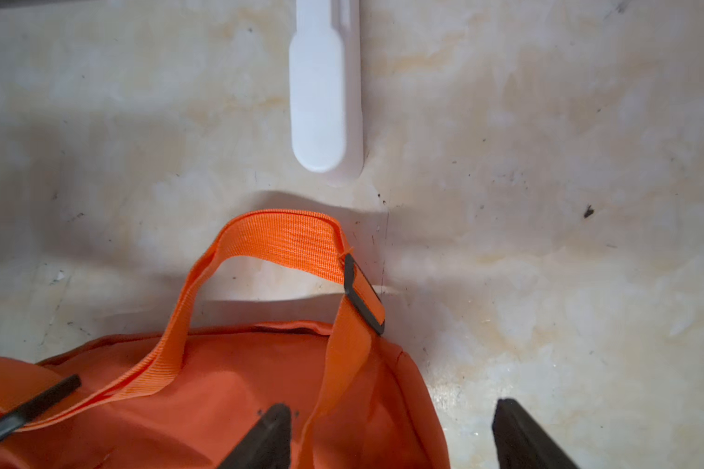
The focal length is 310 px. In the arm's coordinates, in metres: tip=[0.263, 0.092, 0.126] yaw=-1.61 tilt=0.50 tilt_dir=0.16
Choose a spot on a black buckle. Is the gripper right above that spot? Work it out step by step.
Black buckle: pixel (354, 298)
Going straight down, the gripper lands at: (410, 336)
Gap right in the picture ≈ -0.027 m
Gap up in the picture ≈ 0.030 m
Picture right, in the arm's axes = (cos(yaw), sin(yaw)) = (cos(-1.61), sin(-1.61)) = (-0.039, -0.999)
Picture up, in the arm's axes = (-sin(yaw), cos(yaw)) = (0.999, -0.039)
Move = gap right × picture right + gap up × picture up = -0.027 × (-0.039, -0.999) + 0.030 × (0.999, -0.039) = (0.031, 0.026) m
Goal = tip + move = (0.263, 0.092) + (0.031, 0.026) = (0.294, 0.118) m
Length of the move = √(0.031² + 0.026²) = 0.040 m
Lined up (within 0.02 m)? 0.040 ≥ 0.02, so no
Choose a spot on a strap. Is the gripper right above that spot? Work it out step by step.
Strap: pixel (298, 240)
Going straight down, the gripper lands at: (410, 336)
Gap right in the picture ≈ -0.072 m
Gap up in the picture ≈ 0.060 m
Picture right, in the arm's axes = (cos(yaw), sin(yaw)) = (cos(-1.61), sin(-1.61)) = (-0.039, -0.999)
Picture up, in the arm's axes = (-sin(yaw), cos(yaw)) = (0.999, -0.039)
Move = gap right × picture right + gap up × picture up = -0.072 × (-0.039, -0.999) + 0.060 × (0.999, -0.039) = (0.063, 0.070) m
Goal = tip + move = (0.263, 0.092) + (0.063, 0.070) = (0.326, 0.162) m
Length of the move = √(0.063² + 0.070²) = 0.094 m
Lined up (within 0.02 m)? 0.094 ≥ 0.02, so no
